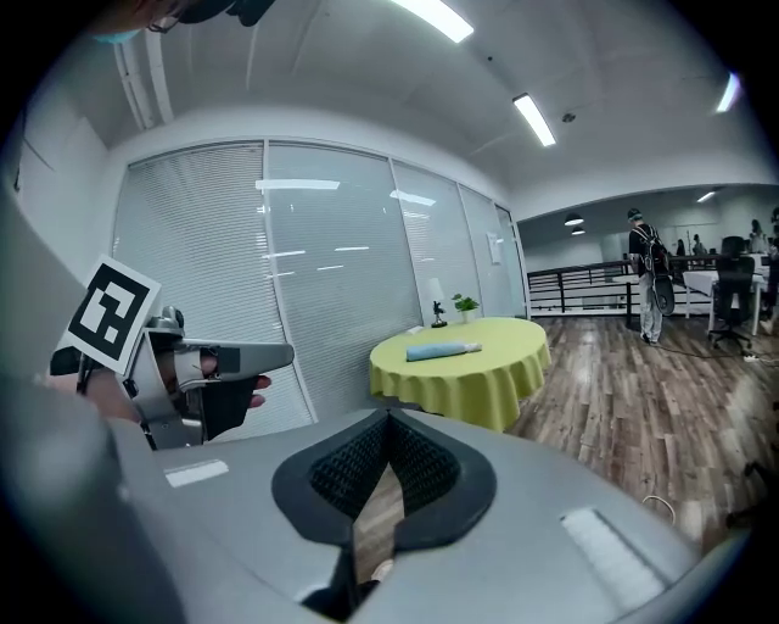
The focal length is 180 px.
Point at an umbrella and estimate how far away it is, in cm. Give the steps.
Position in the image: (444, 352)
Edges: (407, 354), (481, 345)
Apparent size = √((481 - 407)² + (354 - 345)²) = 75 px
Real size ≈ 33.4 cm
Distance = focal length × real size / apparent size = 180 × 33.4 / 75 = 80.2 cm
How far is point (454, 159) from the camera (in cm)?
217.2
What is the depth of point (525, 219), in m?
3.165
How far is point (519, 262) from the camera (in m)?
3.384
